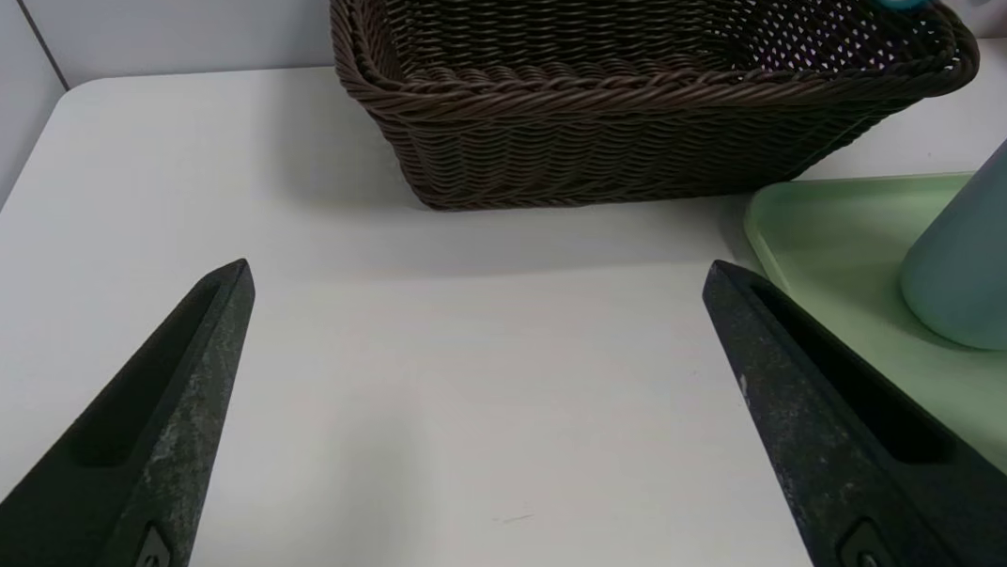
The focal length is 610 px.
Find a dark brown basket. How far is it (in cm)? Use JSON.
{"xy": [712, 113], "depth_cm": 26.4}
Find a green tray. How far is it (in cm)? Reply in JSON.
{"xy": [832, 228], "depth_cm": 33.0}
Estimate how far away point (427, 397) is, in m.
0.278
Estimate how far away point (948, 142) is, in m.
0.378
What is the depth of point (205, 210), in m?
0.353
